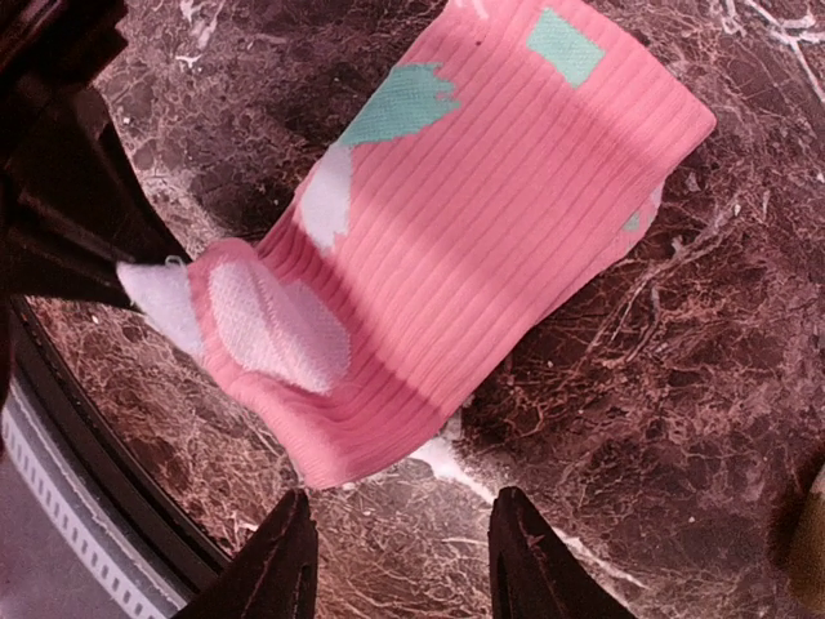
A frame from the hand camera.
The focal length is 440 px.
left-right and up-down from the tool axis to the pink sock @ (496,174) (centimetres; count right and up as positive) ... [3, 7]
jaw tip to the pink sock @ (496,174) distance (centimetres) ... 10
